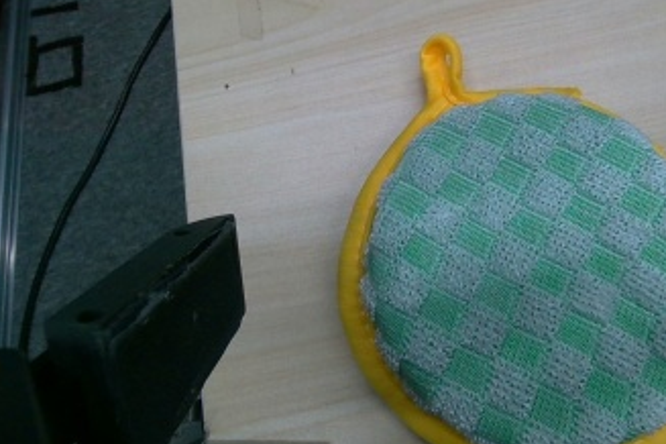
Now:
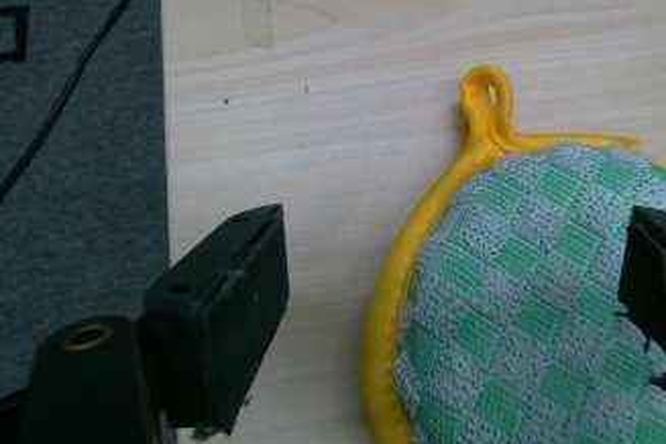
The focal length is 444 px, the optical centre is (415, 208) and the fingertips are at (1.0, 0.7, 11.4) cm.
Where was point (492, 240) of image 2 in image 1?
[435, 174]
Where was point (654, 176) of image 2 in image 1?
[581, 114]
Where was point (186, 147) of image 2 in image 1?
[196, 127]
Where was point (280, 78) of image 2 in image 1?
[270, 63]
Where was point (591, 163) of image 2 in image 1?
[523, 108]
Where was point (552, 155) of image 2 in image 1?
[490, 104]
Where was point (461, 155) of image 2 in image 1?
[419, 114]
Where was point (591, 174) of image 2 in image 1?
[523, 116]
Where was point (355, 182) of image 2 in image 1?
[334, 144]
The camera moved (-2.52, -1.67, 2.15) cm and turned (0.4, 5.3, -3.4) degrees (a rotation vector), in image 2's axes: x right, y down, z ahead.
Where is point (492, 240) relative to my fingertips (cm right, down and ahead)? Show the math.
In image 1: (435, 174)
Lens distortion: small
Corrected for the turn = (435, 174) rotated by (-0.4, -5.3, 3.4) degrees = (396, 177)
Shift in x = 396 - 492 = -96 px
Pixels from centre = 396 - 415 = -19 px
Depth = (focal length · move right - pixels from centre · move ahead) / shift = (444 · (-2.52) - (-19) · 2.15) / (-96) = (-1118.88 - (-40.85)) / (-96) = -1078.03 / (-96) = 11.2 cm
Right of the camera = (x - centre x) · depth / focal length = (492 - 415) · 11.2 / 444 = 1.9 cm
Down from the camera = (y - centre y) · depth / focal length = (240 - 208) · 11.2 / 444 = 0.8 cm
Offset = (right, down, depth) - fingertips = (1.9, 0.8, 11.2) - (1.0, 0.7, 11.4) = (0.9, 0.1, -0.2) cm
Would closing now pinch that exact spot? yes
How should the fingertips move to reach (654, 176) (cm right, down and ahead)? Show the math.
In image 1: (581, 114)
Lens distortion: small
Corrected for the turn = (581, 114) rotated by (-0.4, -5.3, 3.4) degrees = (540, 128)
Shift in x = 540 - 654 = -114 px
Pixels from centre = 540 - 415 = 125 px
Depth = (focal length · move right - pixels from centre · move ahead) / shift = (444 · (-2.52) - 125 · 2.15) / (-114) = (-1118.88 - 268.75) / (-114) = -1387.63 / (-114) = 12.2 cm
Right of the camera = (x - centre x) · depth / focal length = (654 - 415) · 12.2 / 444 = 6.6 cm
Down from the camera = (y - centre y) · depth / focal length = (176 - 208) · 12.2 / 444 = -0.9 cm
Offset = (right, down, depth) - fingertips = (6.6, -0.9, 12.2) - (1.0, 0.7, 11.4) = (5.6, -1.6, 0.8) cm
Would closing now pinch that exact spot? no
